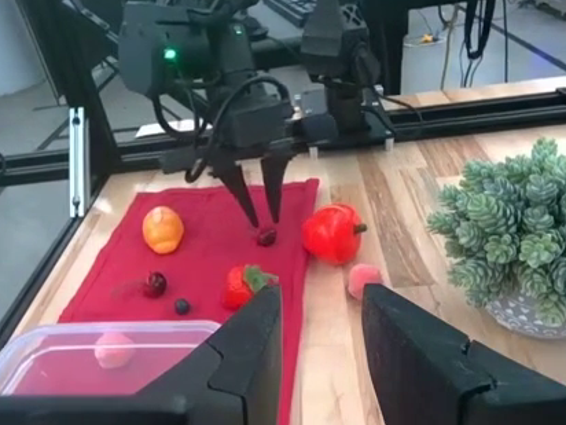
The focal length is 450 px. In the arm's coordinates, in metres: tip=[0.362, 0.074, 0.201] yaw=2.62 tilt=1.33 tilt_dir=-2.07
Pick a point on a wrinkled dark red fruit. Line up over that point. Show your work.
Wrinkled dark red fruit: at (268, 234)
Where the gripper would land: below the picture
Offset right in the picture ≈ -0.043 m
Offset up in the picture ≈ 0.311 m
Picture right, in the arm's axes = (cos(yaw), sin(yaw)) = (cos(2.62), sin(2.62)) = (-0.867, 0.498)
Picture up, in the arm's axes = (-sin(yaw), cos(yaw)) = (-0.498, -0.867)
Move = offset right · picture right + offset up · picture up = -0.043 · (-0.867, 0.498) + 0.311 · (-0.498, -0.867) = (-0.118, -0.291) m
Target = tip + move = (0.362, 0.074) + (-0.118, -0.291) = (0.244, -0.217) m
Length of the move = √((-0.118)² + (-0.291)²) = 0.314 m
Already lined up (within 0.02 m)? 0.314 ≥ 0.02, so no
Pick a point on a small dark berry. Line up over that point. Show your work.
Small dark berry: at (183, 306)
Where the gripper would land: below the picture
Offset right in the picture ≈ -0.119 m
Offset up in the picture ≈ 0.215 m
Picture right, in the arm's axes = (cos(yaw), sin(yaw)) = (cos(2.62), sin(2.62)) = (-0.867, 0.498)
Picture up, in the arm's axes = (-sin(yaw), cos(yaw)) = (-0.498, -0.867)
Move = offset right · picture right + offset up · picture up = -0.119 · (-0.867, 0.498) + 0.215 · (-0.498, -0.867) = (-0.004, -0.246) m
Target = tip + move = (0.362, 0.074) + (-0.004, -0.246) = (0.358, -0.172) m
Length of the move = √((-0.004)² + (-0.246)²) = 0.246 m
Already lined up (within 0.02 m)? 0.246 ≥ 0.02, so no
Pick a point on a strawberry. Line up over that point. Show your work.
Strawberry: at (246, 278)
Where the gripper would land: below the picture
Offset right in the picture ≈ -0.058 m
Offset up in the picture ≈ 0.219 m
Picture right, in the arm's axes = (cos(yaw), sin(yaw)) = (cos(2.62), sin(2.62)) = (-0.867, 0.498)
Picture up, in the arm's axes = (-sin(yaw), cos(yaw)) = (-0.498, -0.867)
Move = offset right · picture right + offset up · picture up = -0.058 · (-0.867, 0.498) + 0.219 · (-0.498, -0.867) = (-0.059, -0.219) m
Target = tip + move = (0.362, 0.074) + (-0.059, -0.219) = (0.303, -0.145) m
Length of the move = √((-0.059)² + (-0.219)²) = 0.227 m
Already lined up (within 0.02 m)? 0.227 ≥ 0.02, so no
